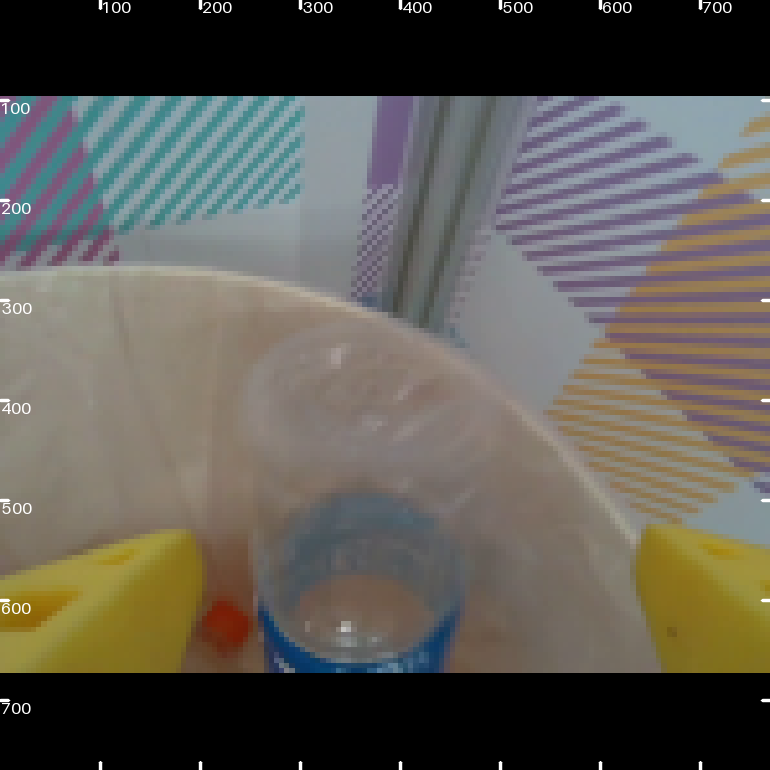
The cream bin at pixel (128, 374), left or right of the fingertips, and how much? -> Left by 93 mm
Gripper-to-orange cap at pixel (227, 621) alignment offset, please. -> Left by 89 mm, down by 148 mm
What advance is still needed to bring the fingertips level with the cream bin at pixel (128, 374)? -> ~78 mm
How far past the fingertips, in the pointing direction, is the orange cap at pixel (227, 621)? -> ~96 mm
